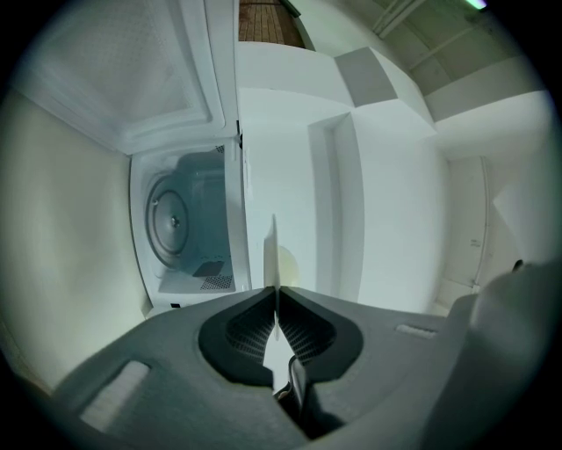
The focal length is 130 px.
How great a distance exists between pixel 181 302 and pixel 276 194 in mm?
508

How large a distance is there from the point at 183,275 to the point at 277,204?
17.36 inches

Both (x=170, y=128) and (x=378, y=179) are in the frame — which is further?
(x=378, y=179)

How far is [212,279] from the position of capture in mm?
277

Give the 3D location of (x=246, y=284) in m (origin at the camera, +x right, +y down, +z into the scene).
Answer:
(-0.063, 0.119, 0.239)

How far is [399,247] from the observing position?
0.582 m

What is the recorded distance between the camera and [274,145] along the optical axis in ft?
1.848

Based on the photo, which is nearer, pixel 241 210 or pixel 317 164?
pixel 241 210

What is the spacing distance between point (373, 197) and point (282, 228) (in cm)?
43.8

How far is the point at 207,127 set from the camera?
163 mm

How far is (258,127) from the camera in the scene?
1.772 ft

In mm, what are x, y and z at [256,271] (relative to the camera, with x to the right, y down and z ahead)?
(-103, 224, 587)

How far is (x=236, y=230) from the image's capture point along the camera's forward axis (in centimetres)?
22.8

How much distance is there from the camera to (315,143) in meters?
0.604

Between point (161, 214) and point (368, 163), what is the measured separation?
751 millimetres

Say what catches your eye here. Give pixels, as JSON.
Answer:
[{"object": "plate", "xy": [272, 250]}]

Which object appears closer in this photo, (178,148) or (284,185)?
(178,148)

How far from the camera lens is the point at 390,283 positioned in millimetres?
597
